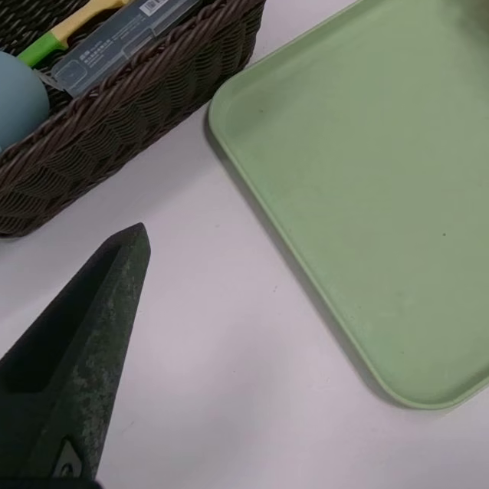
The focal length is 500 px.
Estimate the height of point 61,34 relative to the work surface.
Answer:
About 3.1 centimetres
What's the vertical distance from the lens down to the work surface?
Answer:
About 31.0 centimetres
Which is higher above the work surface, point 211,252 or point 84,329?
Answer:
Point 84,329
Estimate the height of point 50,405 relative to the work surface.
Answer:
About 24.1 centimetres
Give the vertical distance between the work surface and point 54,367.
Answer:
About 23.7 centimetres
